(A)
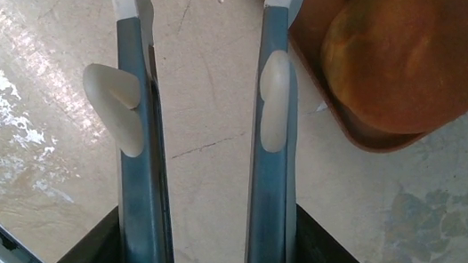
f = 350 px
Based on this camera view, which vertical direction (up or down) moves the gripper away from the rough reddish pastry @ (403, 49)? down
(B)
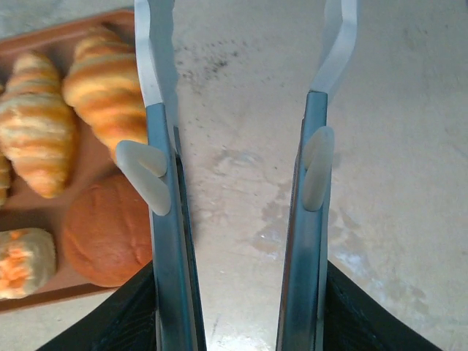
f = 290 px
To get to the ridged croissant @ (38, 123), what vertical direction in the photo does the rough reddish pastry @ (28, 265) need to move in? up
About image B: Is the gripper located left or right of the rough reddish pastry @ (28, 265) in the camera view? right
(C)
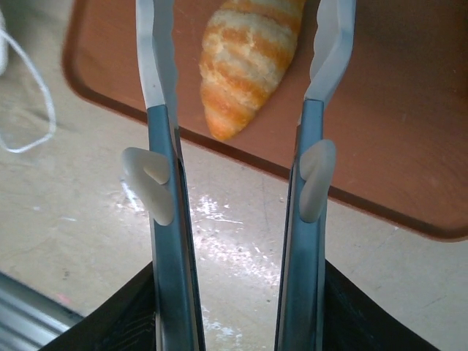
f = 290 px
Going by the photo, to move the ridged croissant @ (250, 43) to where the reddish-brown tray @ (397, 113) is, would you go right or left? right
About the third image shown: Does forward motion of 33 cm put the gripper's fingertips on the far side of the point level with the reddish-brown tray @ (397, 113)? Yes.
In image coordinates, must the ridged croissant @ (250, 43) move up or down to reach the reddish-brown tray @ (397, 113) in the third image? down
